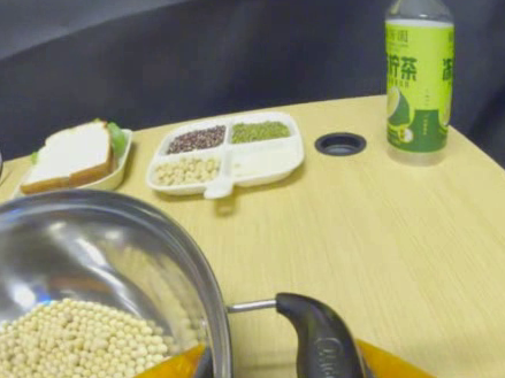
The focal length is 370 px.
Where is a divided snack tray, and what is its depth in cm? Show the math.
Location: (228, 166)
Opposite edges: (148, 169), (301, 144)
Size in pixels = sqrt((301 - 148)**2 + (169 - 144)**2) = 155 px
Physical size ~ 16.3 cm
Depth = focal length * physical size / size in pixels = 370 * 16.3 / 155 = 38.9 cm
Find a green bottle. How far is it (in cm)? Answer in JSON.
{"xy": [416, 22], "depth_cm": 25.2}
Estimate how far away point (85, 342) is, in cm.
19.1
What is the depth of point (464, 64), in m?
0.582
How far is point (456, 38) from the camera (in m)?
0.552
